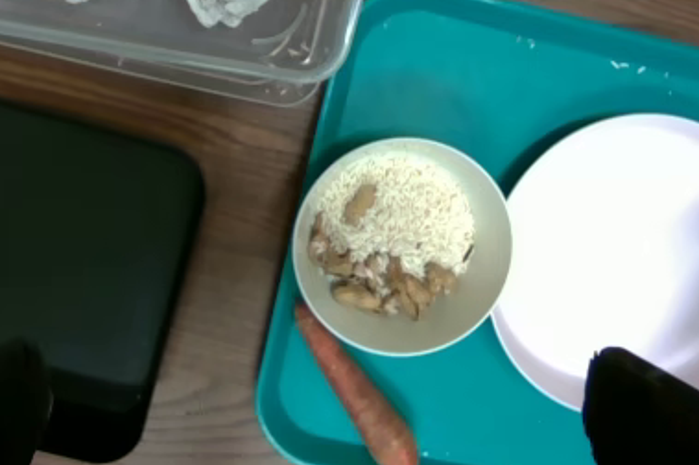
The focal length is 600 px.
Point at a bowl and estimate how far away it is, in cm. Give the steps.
Pixel: (388, 334)
Endpoints: (292, 247), (509, 247)
Span in pixels = 509 - 292 = 217 px
True span ≈ 12.0 cm
Depth = focal length · true span / span in pixels = 600 · 12.0 / 217 = 33.2 cm
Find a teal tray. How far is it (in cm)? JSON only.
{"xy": [478, 72], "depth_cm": 36.0}
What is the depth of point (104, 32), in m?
0.344
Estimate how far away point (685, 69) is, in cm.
36.2
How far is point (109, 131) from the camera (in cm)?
35.4
